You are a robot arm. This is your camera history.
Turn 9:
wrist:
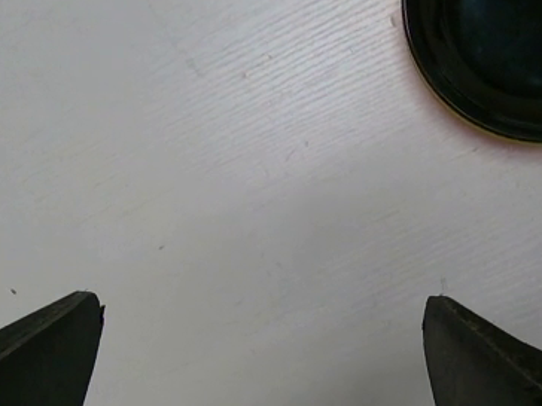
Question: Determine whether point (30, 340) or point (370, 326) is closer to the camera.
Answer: Point (30, 340)

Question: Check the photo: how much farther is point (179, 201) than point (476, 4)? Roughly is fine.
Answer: 2 in

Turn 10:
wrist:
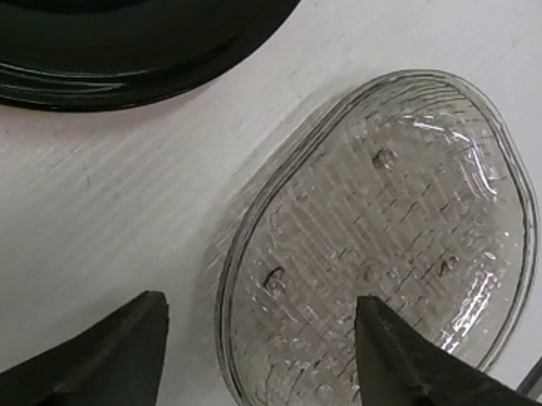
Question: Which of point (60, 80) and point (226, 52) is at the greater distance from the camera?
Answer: Point (226, 52)

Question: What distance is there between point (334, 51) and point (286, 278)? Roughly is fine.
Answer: 3 in

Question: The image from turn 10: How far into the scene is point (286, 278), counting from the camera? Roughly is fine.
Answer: 8 in

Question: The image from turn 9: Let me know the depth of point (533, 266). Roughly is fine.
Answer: 13 in

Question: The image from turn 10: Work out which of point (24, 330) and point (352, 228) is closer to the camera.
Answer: Point (24, 330)

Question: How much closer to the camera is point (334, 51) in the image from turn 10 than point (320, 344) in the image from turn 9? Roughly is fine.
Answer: 6 in

